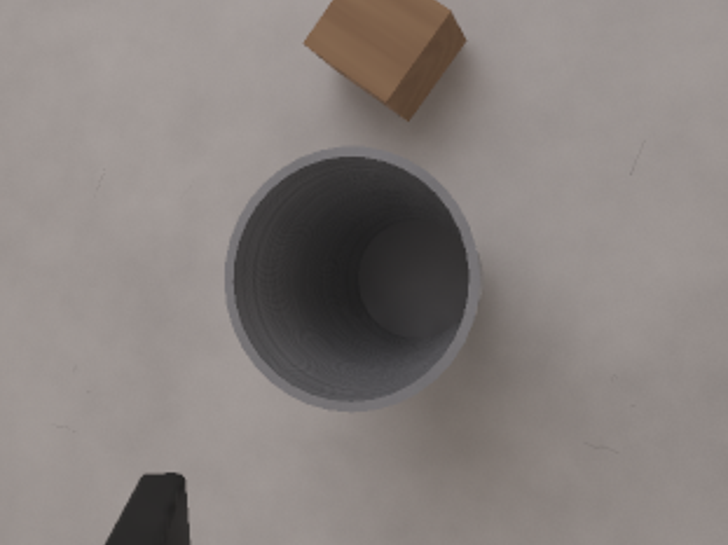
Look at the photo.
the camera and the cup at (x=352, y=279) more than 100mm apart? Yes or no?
yes

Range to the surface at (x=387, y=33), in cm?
I'd say 31.1cm.

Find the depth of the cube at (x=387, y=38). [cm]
Approximately 31.1cm.

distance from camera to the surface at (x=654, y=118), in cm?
About 32.5cm from the camera.

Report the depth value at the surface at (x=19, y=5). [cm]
39.9cm or so.

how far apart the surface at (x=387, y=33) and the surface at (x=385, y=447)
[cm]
It comes to 16.5cm.

